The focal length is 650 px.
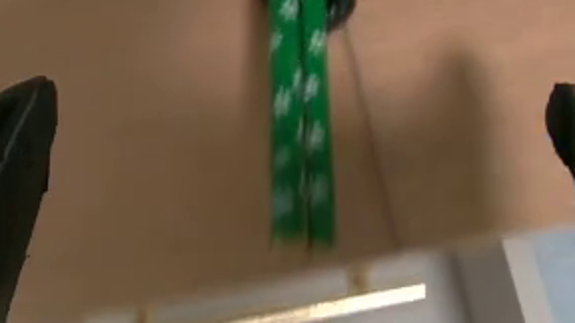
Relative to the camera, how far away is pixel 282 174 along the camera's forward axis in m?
0.177

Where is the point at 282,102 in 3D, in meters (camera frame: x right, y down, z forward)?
(-0.002, -0.016, 0.179)

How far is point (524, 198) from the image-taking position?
179mm

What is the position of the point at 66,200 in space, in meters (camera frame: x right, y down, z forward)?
(-0.062, 0.011, 0.183)

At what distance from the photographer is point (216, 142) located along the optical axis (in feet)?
0.611

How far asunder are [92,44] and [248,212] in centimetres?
7.2

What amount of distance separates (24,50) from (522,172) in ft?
0.493

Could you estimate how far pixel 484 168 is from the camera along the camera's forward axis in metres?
0.182

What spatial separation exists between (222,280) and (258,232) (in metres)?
0.016

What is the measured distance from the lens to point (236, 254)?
0.178 m

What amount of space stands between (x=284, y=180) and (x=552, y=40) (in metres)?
0.088

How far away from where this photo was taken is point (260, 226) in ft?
0.592

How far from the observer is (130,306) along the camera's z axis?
175 millimetres

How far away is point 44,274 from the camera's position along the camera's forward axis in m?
0.177

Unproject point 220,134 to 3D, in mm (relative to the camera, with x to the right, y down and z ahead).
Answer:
(-20, -8, 187)

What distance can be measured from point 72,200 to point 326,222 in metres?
0.071

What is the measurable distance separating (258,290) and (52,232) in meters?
0.059

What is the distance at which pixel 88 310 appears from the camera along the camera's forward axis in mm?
175
